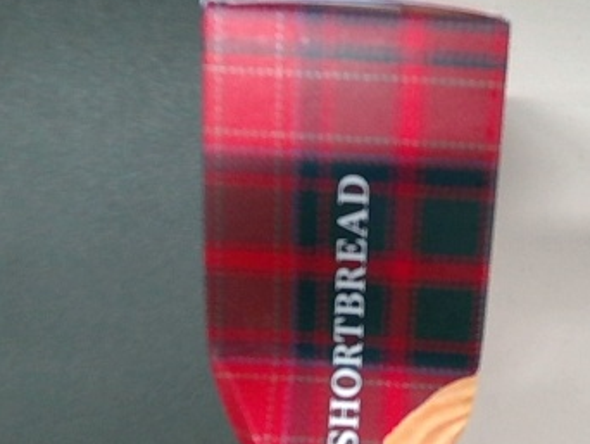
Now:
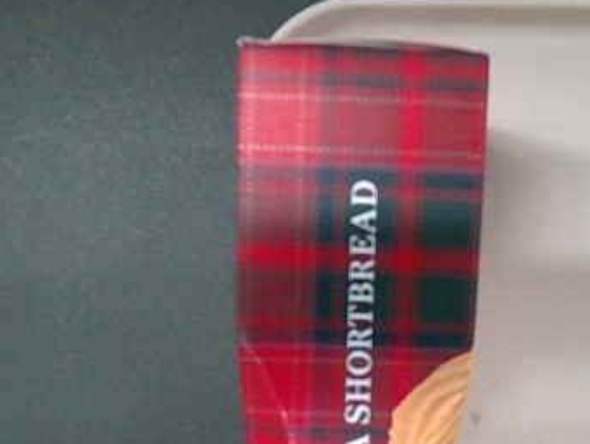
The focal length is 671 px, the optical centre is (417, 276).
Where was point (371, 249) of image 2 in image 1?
moved
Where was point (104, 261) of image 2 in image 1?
[102, 202]
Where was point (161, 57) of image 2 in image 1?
[149, 4]
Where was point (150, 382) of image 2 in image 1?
[150, 316]
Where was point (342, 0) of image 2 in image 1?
out of view
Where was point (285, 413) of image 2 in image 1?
moved
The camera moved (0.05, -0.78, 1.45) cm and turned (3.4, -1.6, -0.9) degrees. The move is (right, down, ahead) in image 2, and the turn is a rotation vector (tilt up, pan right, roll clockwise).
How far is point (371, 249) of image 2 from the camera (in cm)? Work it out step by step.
Same point in image 1: it moved, so can't triangulate
Depth by eye: about 10.5 cm
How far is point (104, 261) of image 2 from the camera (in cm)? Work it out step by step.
Same point in image 1: (102, 202)
Lens distortion: small
Without the rotation = (102, 202) rotated by (-3.4, 1.6, 0.9) degrees = (127, 238)
Shift in x = 127 - 104 = 23 px
Pixels from centre = 127 - 417 = -290 px
Depth = (focal length * move right - pixels from centre * move ahead) / shift = (671 * 0.05 - (-290) * 1.45) / 23 = (33.55 - (-420.5)) / 23 = 454.05 / 23 = 19.7 cm
